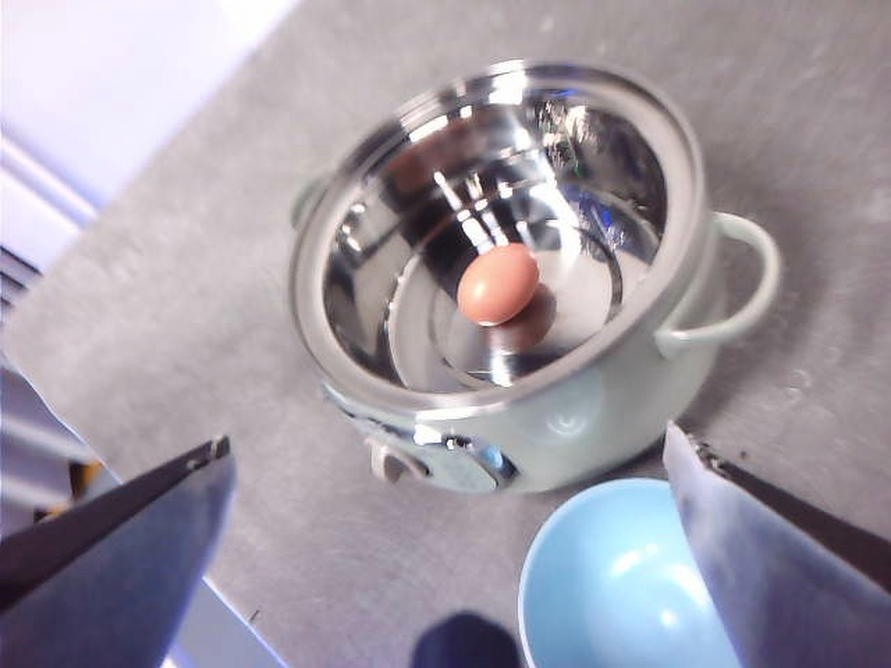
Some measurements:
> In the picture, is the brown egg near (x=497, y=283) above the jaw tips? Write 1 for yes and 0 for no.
1
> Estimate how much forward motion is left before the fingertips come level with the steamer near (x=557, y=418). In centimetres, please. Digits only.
14.0
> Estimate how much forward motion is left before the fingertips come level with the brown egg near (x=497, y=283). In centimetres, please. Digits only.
24.7
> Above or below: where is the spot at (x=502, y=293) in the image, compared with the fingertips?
above
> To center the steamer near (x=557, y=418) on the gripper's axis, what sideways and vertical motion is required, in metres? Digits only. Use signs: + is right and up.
(0.047, -0.070)
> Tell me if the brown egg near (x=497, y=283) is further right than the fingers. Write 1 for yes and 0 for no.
1
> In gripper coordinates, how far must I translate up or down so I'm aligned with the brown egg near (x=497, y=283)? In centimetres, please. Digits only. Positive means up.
-3.6
